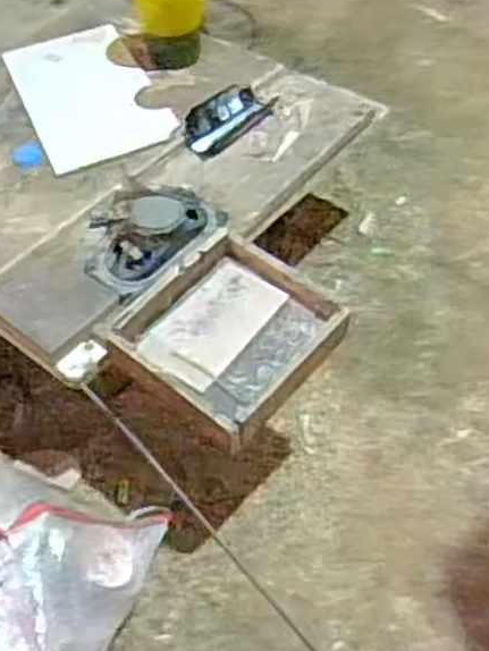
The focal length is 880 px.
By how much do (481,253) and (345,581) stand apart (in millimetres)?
404

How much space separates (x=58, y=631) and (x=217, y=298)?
28.1cm

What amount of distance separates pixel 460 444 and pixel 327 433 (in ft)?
0.399

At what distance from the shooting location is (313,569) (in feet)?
2.450

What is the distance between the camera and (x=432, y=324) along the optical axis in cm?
91.9

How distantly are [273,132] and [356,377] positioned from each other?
25.7cm

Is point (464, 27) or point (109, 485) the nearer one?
point (109, 485)

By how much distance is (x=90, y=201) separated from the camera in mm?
789

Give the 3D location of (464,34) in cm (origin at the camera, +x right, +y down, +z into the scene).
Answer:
(33.3, -44.1, 132.7)

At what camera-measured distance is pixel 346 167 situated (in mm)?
1071

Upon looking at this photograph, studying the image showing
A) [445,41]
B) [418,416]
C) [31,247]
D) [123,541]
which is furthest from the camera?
[445,41]

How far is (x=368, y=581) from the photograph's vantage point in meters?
0.738

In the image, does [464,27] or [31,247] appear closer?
[31,247]

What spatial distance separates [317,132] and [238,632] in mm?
460

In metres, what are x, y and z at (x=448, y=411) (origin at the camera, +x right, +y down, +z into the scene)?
(0.192, 0.080, 0.852)

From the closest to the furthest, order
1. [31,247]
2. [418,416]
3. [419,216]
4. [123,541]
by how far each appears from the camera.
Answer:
1. [123,541]
2. [31,247]
3. [418,416]
4. [419,216]

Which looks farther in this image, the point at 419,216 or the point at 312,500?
the point at 419,216

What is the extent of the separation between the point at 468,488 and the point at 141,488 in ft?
0.968

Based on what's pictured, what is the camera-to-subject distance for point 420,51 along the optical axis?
4.295 feet

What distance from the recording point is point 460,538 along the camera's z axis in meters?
0.788

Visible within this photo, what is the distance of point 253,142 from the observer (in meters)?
0.846

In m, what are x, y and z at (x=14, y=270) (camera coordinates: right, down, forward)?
(-0.194, -0.046, 0.729)

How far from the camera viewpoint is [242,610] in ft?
2.366
